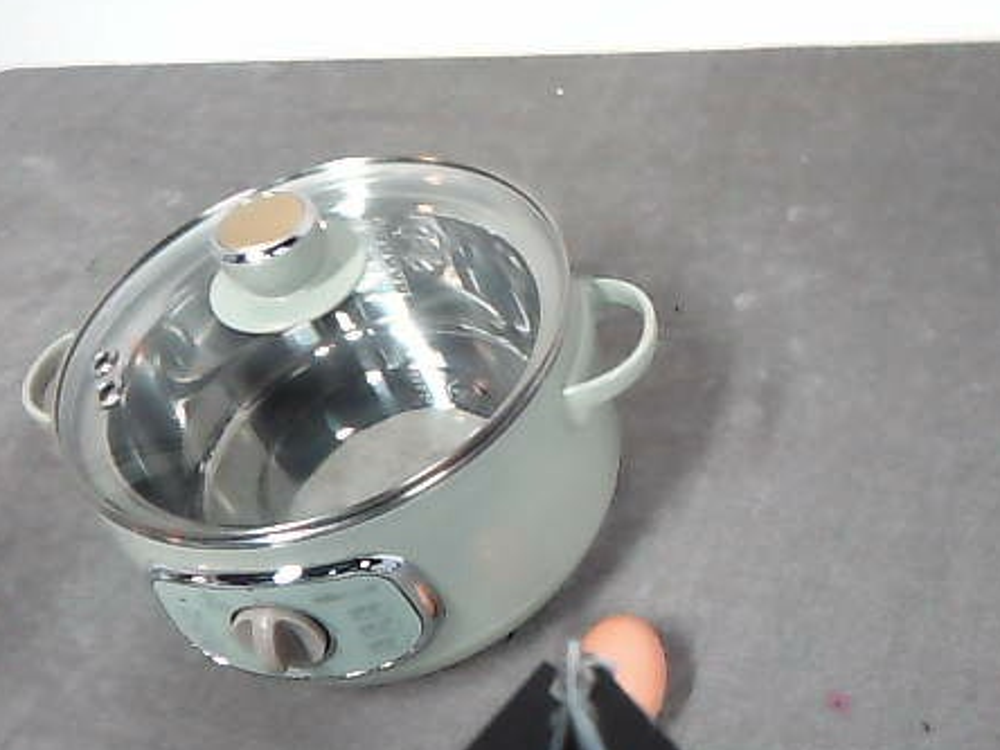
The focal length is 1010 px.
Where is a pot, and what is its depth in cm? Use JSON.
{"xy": [496, 528], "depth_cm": 42.3}
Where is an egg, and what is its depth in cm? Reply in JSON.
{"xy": [629, 656], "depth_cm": 43.6}
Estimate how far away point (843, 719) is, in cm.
43.8
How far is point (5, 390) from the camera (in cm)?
68.5
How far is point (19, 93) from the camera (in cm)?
95.6
